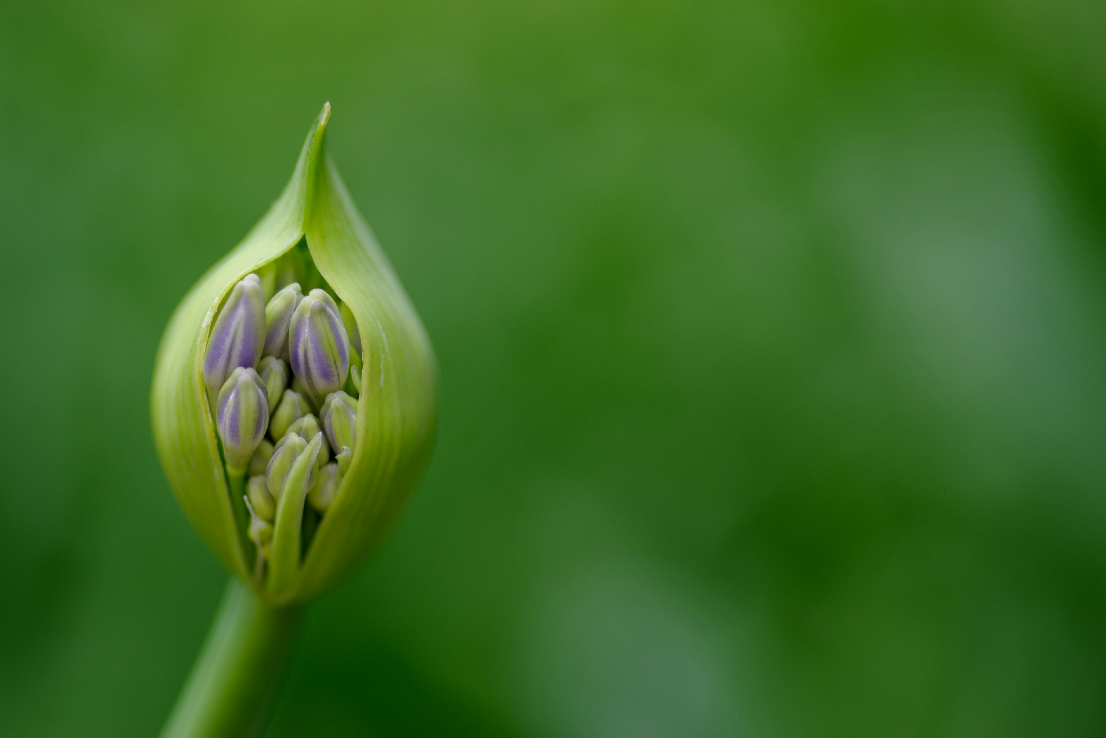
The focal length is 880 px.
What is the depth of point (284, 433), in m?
0.105
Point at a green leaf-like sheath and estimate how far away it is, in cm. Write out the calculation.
Pixel: (380, 383)
Opposite edges: (288, 600), (327, 104)
Apparent size = √((327 - 288)² + (600 - 104)²) = 498 px
Physical size ≈ 6.0 cm
Distance from the camera = focal length × physical size / apparent size = 880 × 6.0 / 498 = 10.6 cm
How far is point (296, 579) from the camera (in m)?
0.111
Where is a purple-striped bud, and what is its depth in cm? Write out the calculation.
Pixel: (236, 333)
Opposite edges: (211, 395), (257, 275)
Apparent size = √((257 - 211)² + (395 - 275)²) = 129 px
Physical size ≈ 1.5 cm
Distance from the camera = focal length × physical size / apparent size = 880 × 1.5 / 129 = 10.2 cm
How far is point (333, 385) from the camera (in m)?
0.103
